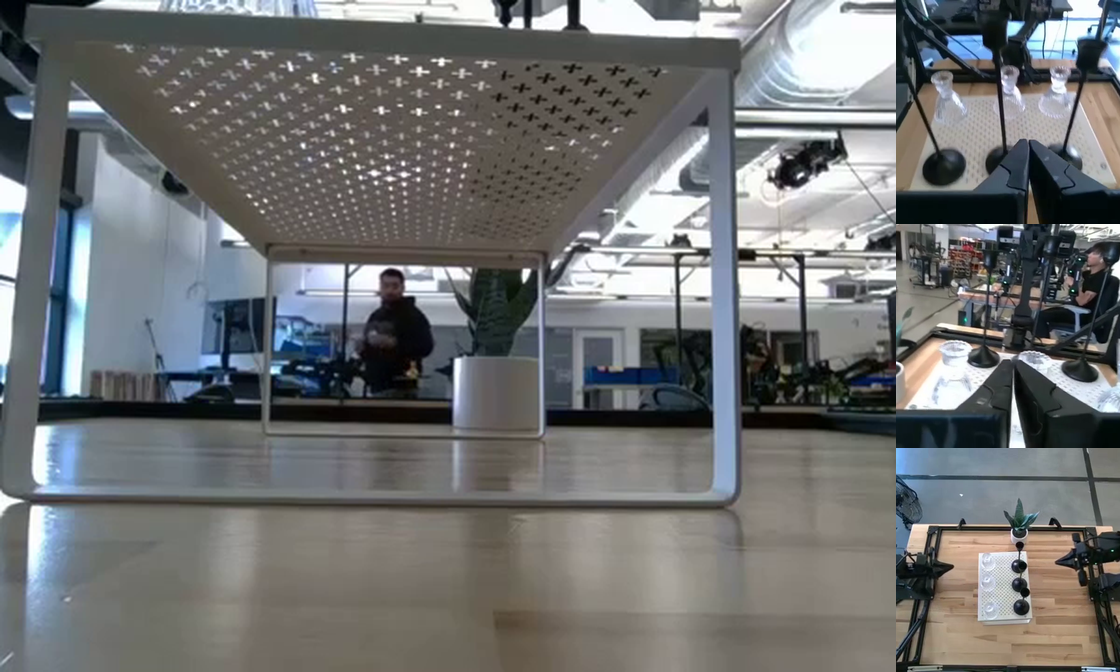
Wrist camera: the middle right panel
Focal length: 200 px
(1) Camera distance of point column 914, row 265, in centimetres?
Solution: 530.6 cm
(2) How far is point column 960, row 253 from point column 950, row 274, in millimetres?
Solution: 642 mm
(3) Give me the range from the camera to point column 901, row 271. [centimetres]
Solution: 529.4 cm
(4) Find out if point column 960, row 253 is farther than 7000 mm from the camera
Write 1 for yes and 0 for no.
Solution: 0
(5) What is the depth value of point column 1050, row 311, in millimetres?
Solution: 2226 mm
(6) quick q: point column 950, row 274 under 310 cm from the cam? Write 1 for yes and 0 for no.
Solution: 0
